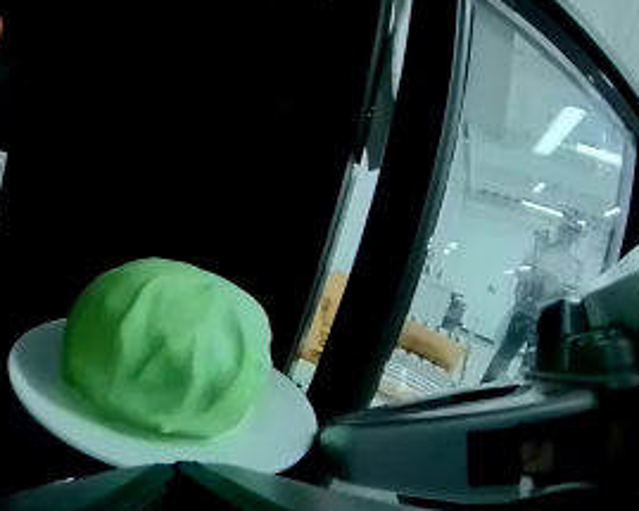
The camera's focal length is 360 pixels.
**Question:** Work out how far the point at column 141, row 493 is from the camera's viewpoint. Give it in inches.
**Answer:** 2.9 in

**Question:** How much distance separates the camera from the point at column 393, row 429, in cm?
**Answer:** 13.6 cm

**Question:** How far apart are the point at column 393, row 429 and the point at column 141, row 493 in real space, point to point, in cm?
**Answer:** 9.5 cm

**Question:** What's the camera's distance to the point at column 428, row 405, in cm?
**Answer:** 14.4 cm

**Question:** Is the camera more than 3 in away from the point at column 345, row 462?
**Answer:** Yes

